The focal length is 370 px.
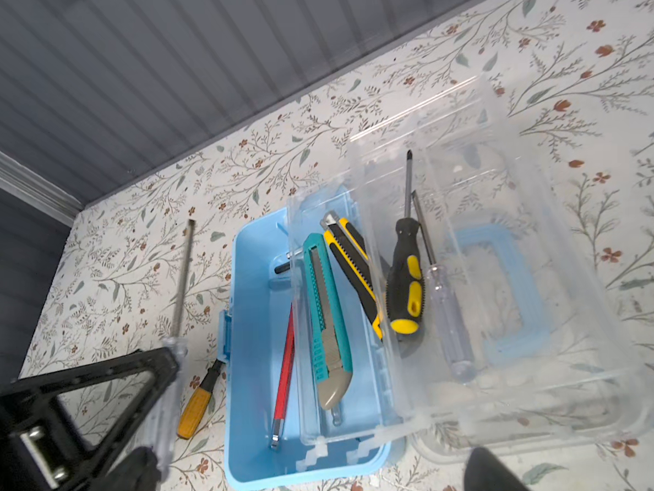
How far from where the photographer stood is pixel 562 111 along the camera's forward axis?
16.16 inches

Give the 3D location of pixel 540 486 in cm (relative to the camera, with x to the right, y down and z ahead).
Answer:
(15.8, 16.8, 27.7)

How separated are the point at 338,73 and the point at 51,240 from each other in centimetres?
74.9

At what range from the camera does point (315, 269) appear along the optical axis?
0.360 meters

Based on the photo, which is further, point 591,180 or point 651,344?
point 591,180

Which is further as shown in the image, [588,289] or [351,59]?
[351,59]

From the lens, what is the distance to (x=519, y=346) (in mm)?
325

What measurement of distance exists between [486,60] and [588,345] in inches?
13.80

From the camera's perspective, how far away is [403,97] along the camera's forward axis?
53.2 centimetres

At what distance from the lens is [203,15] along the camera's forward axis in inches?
22.83

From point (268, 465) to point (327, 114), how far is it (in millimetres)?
464

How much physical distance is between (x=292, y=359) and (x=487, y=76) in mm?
404

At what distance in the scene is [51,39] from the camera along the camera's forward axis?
59.1 cm

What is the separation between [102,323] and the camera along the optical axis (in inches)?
24.50

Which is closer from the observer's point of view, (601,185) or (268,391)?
(601,185)

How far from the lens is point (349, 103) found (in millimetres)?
579

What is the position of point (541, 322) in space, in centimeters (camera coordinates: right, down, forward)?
(18.5, 6.3, 32.7)

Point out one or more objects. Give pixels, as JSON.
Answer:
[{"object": "clear lid", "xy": [589, 346]}]
